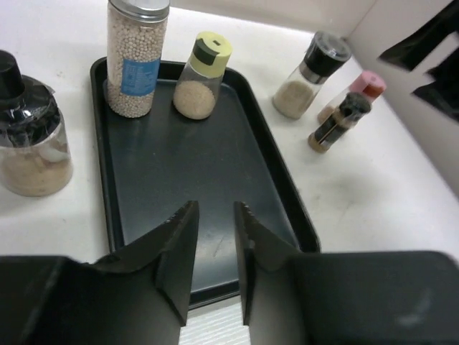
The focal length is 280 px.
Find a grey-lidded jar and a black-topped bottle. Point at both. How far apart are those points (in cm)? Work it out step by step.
Grey-lidded jar: at (138, 21), depth ≈ 26.8 cm
Black-topped bottle: at (36, 163), depth ≈ 23.8 cm
Gap in the image plane ≈ 15.9 cm
Depth gap = 26.8 - 23.8 = 3.0 cm
Distance = sqrt(gap in the image plane^2 + depth gap^2) = sqrt(15.9^2 + 3.0^2) = 16.2 cm
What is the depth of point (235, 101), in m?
0.465
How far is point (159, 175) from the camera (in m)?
0.344
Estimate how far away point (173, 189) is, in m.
0.342
